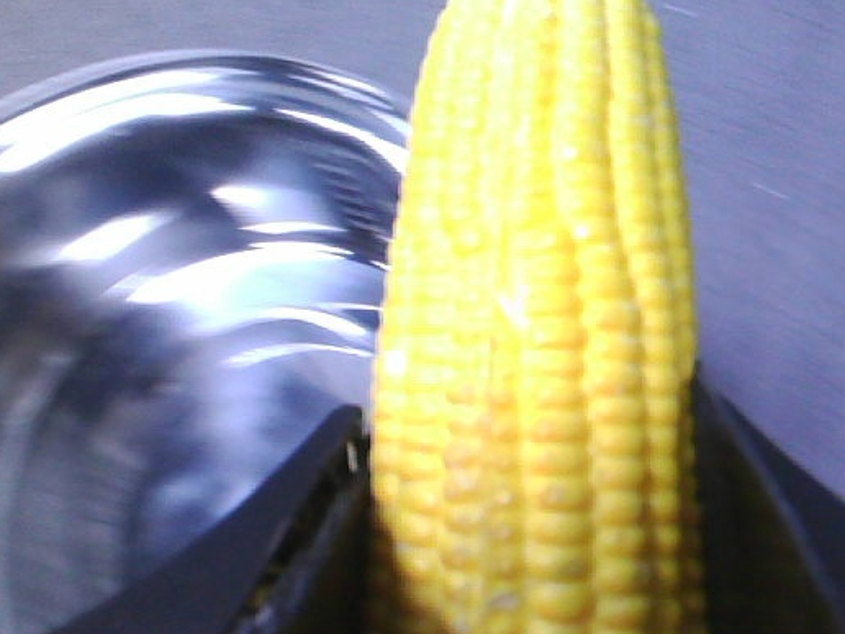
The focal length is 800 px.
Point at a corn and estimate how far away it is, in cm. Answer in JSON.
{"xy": [534, 489], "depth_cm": 8.4}
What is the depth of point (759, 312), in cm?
35.3
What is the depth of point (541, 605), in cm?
8.2
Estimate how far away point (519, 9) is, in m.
0.11
